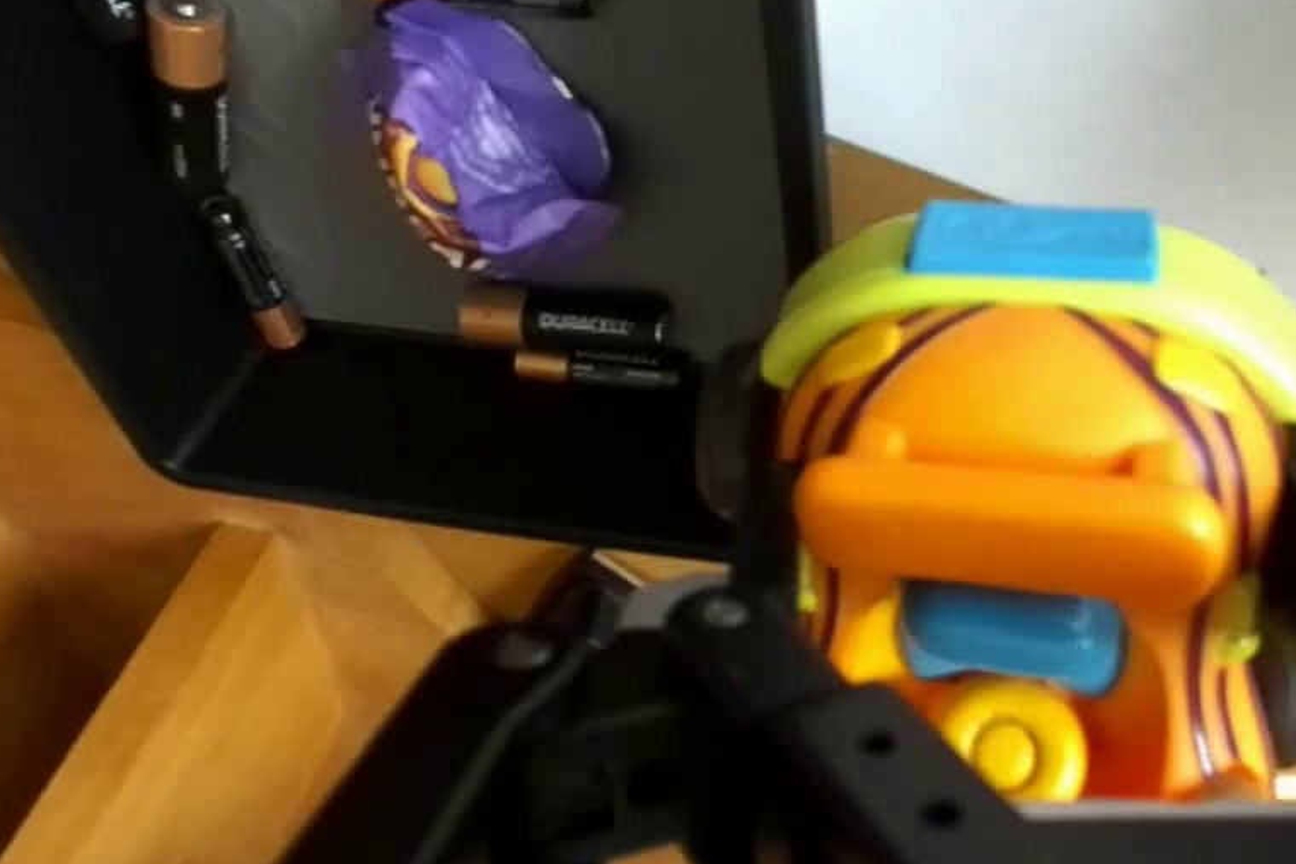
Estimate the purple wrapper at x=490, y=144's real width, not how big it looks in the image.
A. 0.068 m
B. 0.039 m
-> B. 0.039 m
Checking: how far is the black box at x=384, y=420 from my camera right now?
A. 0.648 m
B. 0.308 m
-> B. 0.308 m
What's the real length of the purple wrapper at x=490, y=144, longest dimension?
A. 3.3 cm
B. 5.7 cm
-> B. 5.7 cm
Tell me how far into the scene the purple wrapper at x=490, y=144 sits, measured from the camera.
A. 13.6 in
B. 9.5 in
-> B. 9.5 in
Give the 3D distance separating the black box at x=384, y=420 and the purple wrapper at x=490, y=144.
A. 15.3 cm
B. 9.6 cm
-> B. 9.6 cm
